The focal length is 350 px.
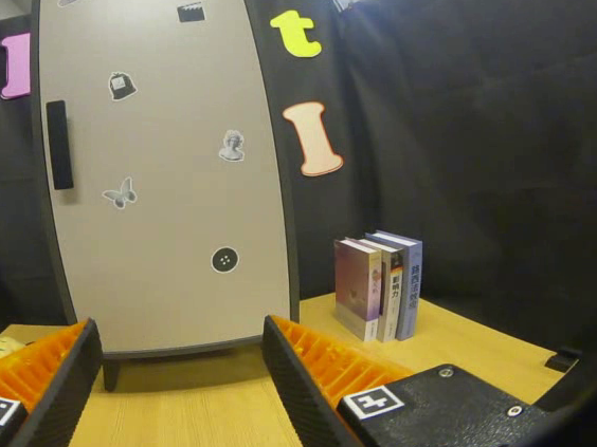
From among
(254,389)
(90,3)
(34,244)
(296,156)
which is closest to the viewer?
(90,3)

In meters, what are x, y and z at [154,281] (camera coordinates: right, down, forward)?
(-0.190, 0.096, 0.439)

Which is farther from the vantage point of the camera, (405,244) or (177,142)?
(405,244)

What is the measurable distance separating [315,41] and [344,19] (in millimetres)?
194

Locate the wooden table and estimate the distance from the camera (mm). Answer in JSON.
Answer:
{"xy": [186, 428], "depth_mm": 427}

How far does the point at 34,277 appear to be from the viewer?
2.822 feet

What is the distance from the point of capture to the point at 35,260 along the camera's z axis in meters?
0.86

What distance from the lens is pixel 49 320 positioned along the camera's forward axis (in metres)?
0.89

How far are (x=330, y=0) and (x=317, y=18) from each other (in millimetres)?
161

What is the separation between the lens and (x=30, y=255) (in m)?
0.85

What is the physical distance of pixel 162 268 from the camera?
0.44 metres

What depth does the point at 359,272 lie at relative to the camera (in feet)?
2.32

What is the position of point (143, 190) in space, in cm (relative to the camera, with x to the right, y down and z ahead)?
(-20.1, -4.7, 41.9)

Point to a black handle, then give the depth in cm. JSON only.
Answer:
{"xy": [59, 145], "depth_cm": 35.0}

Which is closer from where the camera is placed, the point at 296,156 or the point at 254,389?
the point at 254,389

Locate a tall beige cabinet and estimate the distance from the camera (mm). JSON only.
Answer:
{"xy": [160, 153], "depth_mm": 422}

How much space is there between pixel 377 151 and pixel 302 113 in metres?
0.35

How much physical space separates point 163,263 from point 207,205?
4.35 inches

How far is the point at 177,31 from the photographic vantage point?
1.317 feet

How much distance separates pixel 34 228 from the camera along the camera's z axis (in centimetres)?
86.7
